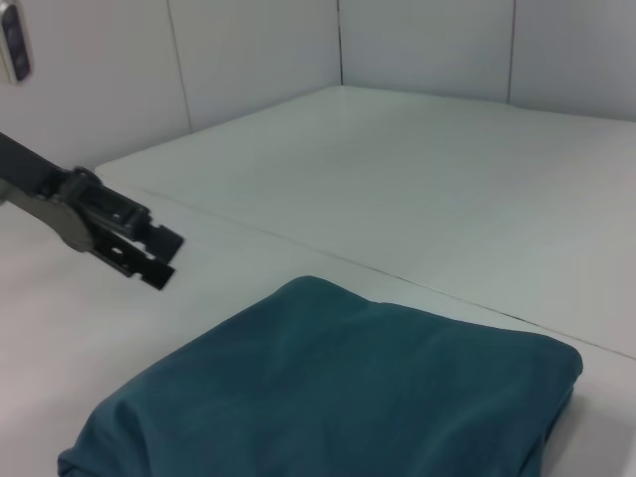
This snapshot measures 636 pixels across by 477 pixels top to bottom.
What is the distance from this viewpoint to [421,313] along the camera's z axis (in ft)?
1.68

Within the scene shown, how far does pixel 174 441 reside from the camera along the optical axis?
396 millimetres

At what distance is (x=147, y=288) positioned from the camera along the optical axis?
58.7 centimetres

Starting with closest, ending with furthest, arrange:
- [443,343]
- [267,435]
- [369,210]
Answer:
[267,435] < [443,343] < [369,210]

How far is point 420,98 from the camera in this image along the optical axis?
1157mm

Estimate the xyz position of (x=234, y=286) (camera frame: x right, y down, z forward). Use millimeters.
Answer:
(-86, 44, 577)

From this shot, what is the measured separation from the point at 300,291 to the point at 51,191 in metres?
0.23

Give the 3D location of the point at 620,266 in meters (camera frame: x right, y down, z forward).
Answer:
(0.272, 0.024, 0.558)

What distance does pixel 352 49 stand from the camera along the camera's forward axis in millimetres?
1220

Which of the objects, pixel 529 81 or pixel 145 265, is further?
pixel 529 81

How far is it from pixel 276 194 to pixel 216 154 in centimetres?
21.8

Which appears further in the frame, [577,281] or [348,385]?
[577,281]

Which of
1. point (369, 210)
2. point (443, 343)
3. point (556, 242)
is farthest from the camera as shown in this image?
point (369, 210)

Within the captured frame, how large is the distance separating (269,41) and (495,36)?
402 mm

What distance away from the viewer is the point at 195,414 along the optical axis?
418 millimetres

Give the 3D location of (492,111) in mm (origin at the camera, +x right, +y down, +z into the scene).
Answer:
(287, -220, 1032)

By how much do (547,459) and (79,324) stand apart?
0.40m

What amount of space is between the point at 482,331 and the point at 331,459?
176mm

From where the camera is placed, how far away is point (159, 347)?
49.8 centimetres

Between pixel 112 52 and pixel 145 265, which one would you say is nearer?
pixel 145 265

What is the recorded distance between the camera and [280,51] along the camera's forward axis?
3.765 ft

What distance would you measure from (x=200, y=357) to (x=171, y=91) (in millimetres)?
652

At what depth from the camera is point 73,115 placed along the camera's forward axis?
90.7 cm
